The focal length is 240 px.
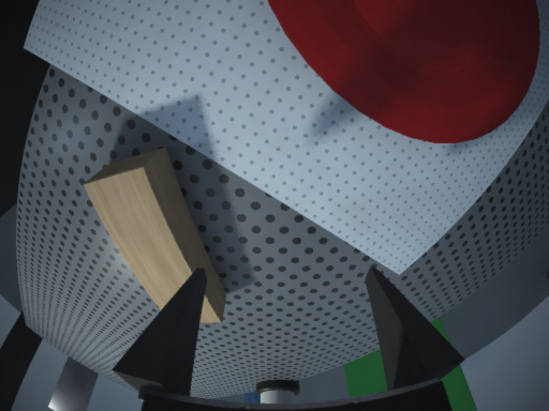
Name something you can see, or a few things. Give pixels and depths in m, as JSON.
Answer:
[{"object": "block", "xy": [154, 228], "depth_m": 0.152}]

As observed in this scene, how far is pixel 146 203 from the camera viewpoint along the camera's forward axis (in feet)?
0.47

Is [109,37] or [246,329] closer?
[109,37]

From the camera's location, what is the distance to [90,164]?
16.3 cm

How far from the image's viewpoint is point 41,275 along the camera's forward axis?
25.1cm

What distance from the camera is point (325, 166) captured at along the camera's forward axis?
0.17 m

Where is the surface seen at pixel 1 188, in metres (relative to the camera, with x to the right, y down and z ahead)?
(-0.902, -0.055, 0.442)

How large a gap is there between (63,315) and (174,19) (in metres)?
0.51

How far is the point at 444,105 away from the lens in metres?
0.13

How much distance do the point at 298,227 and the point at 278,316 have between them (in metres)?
0.13

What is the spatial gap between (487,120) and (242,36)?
0.602ft

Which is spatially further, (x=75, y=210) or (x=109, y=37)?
(x=75, y=210)

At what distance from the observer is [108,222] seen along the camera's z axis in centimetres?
15.0

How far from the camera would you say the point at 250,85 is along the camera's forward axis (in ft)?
0.46

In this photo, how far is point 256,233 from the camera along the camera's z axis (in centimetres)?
19.9

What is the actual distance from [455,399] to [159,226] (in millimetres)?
1819

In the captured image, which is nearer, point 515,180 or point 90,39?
point 90,39

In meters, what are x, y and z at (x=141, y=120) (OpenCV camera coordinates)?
(-0.094, -0.060, 0.148)
